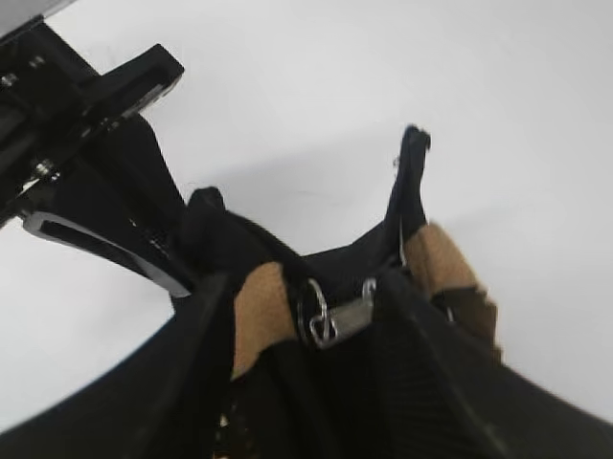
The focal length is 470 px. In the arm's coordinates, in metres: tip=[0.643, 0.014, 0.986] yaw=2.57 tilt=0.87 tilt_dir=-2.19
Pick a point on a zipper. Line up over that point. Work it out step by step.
Zipper: pixel (335, 316)
Going straight down, the gripper lands at: (297, 332)
Error right in the image ~ 0.013 m
Error up in the image ~ 0.005 m
Image right, in the arm's axes = (cos(yaw), sin(yaw)) = (cos(2.57), sin(2.57)) = (-0.841, 0.541)
Image up, in the arm's axes = (-sin(yaw), cos(yaw)) = (-0.541, -0.841)
Move = error right * image right + error up * image up = 0.013 * (-0.841, 0.541) + 0.005 * (-0.541, -0.841) = (-0.014, 0.003) m
Goal = tip + move = (0.643, 0.014) + (-0.014, 0.003) = (0.629, 0.017) m
Distance to move = sqrt((-0.014)**2 + 0.003**2) = 0.014 m
Lined up before moving (within 0.02 m)? 0.014 < 0.02, so yes
